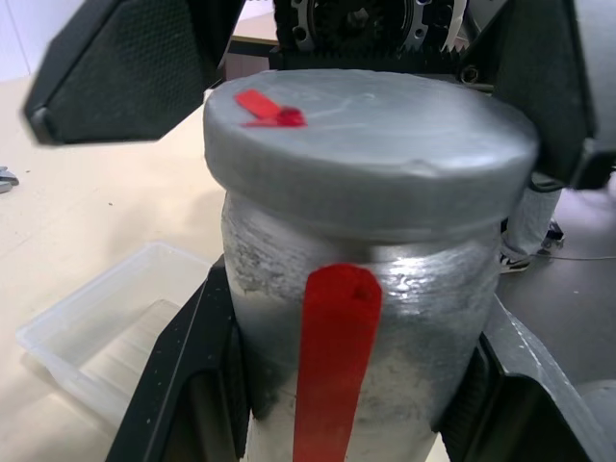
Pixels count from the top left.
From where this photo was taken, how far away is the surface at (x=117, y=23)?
The surface at (x=117, y=23) is at a depth of 58 millimetres.
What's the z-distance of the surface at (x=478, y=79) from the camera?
The distance between the lens and the surface at (x=478, y=79) is 109 millimetres.
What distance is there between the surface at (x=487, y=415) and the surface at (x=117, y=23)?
The straight-line distance between the surface at (x=487, y=415) and the surface at (x=117, y=23) is 86 millimetres.
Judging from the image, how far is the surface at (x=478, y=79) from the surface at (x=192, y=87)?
As the crow flies, the surface at (x=478, y=79) to the surface at (x=192, y=87) is 80 millimetres.
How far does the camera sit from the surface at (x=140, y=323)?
The camera depth at the surface at (x=140, y=323) is 238 millimetres.
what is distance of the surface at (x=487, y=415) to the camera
The camera depth at the surface at (x=487, y=415) is 61 millimetres.
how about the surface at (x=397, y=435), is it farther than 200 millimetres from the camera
No
